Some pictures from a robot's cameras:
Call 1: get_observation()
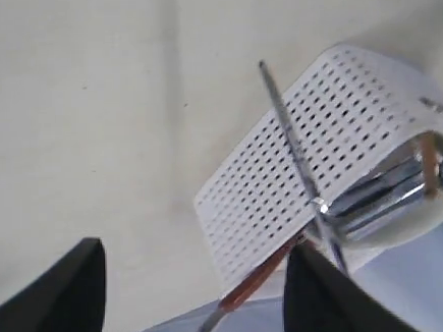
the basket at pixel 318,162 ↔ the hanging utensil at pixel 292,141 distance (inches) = 1.1
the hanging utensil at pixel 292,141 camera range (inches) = 14.0
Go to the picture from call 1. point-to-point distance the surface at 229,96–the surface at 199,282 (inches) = 13.0
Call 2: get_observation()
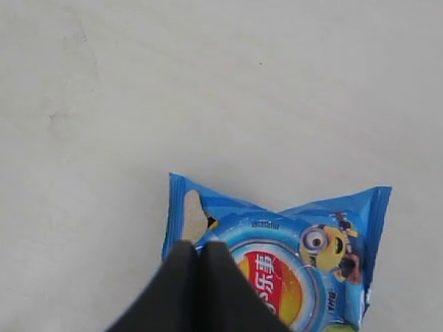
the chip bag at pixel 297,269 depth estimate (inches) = 10.3
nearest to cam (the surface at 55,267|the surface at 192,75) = surface at 55,267
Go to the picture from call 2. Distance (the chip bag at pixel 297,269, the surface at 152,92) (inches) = 5.8
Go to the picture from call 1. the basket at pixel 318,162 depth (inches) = 13.3
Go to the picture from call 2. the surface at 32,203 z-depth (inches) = 11.6
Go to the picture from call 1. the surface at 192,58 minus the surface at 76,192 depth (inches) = -2.5
